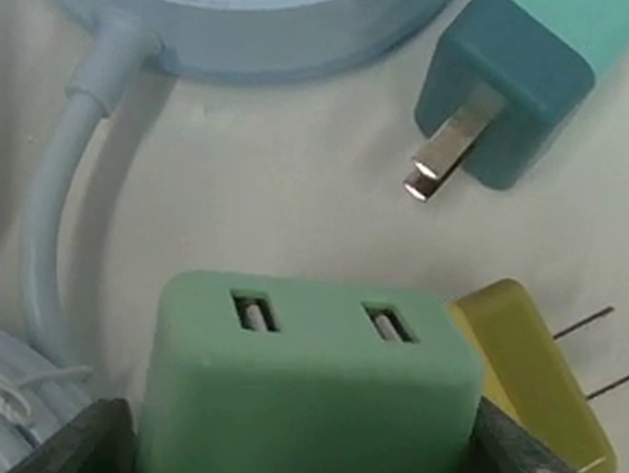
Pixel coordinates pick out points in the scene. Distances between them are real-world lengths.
- distance pixel x=229, y=290 to pixel x=275, y=428: 19 millimeters
- viewer distance to pixel x=601, y=49: 171 millimeters
- pixel x=495, y=92 vs pixel x=229, y=290 closest: pixel x=229, y=290
- pixel x=469, y=120 z distance from camera: 185 millimeters
- pixel x=275, y=428 depth: 110 millimeters
- pixel x=90, y=166 distance from lens: 202 millimeters
- pixel x=249, y=203 distance from lens: 202 millimeters
- Euclidean distance pixel x=90, y=166 to pixel x=469, y=120: 80 millimeters
